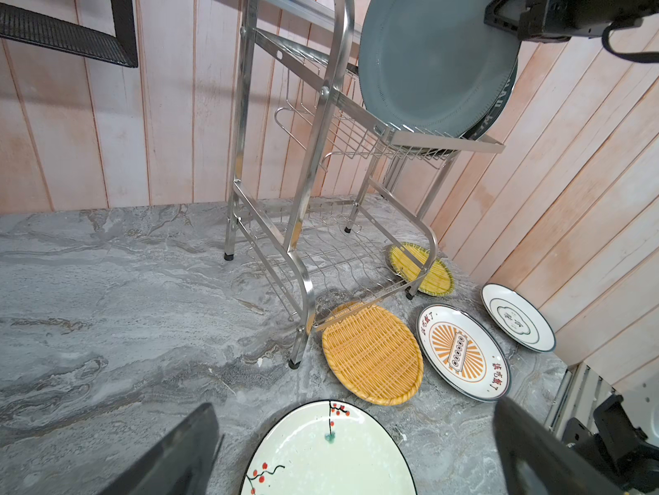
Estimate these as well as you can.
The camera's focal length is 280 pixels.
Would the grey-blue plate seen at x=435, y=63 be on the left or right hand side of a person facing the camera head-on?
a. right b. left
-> b.
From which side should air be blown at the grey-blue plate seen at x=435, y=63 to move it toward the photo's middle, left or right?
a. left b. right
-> b.
